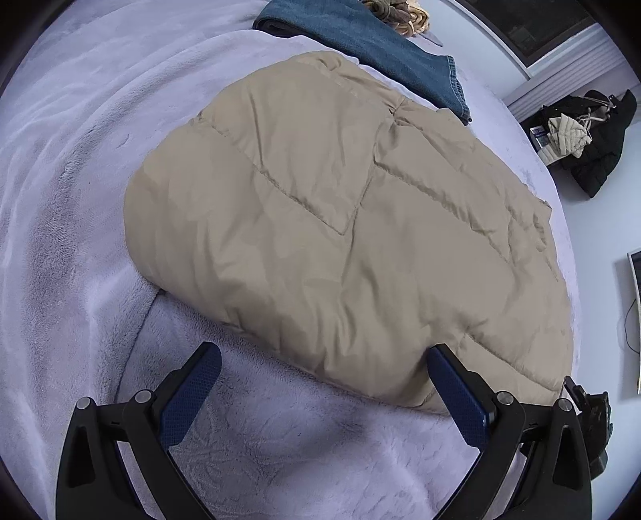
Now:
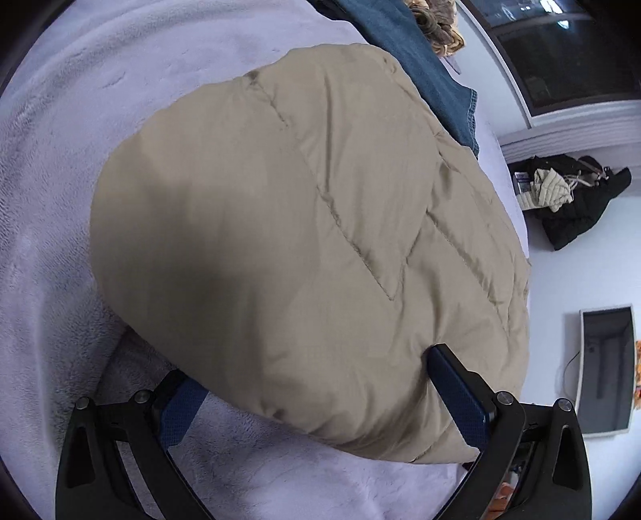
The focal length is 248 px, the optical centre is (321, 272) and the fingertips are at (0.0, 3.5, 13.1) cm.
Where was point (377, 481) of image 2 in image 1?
[405, 443]
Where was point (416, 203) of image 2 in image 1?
[359, 157]
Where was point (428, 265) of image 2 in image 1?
[382, 203]
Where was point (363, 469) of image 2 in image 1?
[383, 426]
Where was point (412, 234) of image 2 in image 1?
[361, 182]
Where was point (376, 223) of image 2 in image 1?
[311, 177]
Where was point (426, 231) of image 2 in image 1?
[376, 177]
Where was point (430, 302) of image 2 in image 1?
[392, 233]
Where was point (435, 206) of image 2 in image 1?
[383, 156]
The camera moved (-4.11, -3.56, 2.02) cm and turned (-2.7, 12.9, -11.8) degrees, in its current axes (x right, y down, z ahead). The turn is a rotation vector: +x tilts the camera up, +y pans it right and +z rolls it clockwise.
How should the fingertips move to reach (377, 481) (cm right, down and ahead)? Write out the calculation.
In image 1: (405, 443)
Lens distortion: too large to triangulate
Depth ≈ 13.1 cm
Right of the camera ≈ 4.1 cm
Down from the camera ≈ 15.5 cm
Offset = (right, down, depth) - fingertips = (4.1, 15.5, 13.1) - (0.0, 3.5, 13.1) = (4.1, 12.0, 0.0) cm
Between the fingers? no
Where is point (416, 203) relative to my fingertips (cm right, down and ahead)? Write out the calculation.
In image 1: (359, 157)
Lens distortion: small
Corrected for the turn = (359, 157) rotated by (2.7, -12.9, 11.8) degrees = (327, 150)
Shift in x = 327 - 416 = -89 px
Pixels from centre = 327 - 321 = 6 px
Depth = (focal length * move right - pixels from centre * move ahead) / shift = (248 * (-4.11) - 6 * 2.02) / (-89) = (-1019.28 - 12.12) / (-89) = -1031.4 / (-89) = 11.6 cm
Right of the camera ≈ 4.8 cm
Down from the camera ≈ -3.5 cm
Offset = (right, down, depth) - fingertips = (4.8, -3.5, 11.6) - (0.0, 3.5, 13.1) = (4.8, -7.0, -1.5) cm
Between the fingers? no
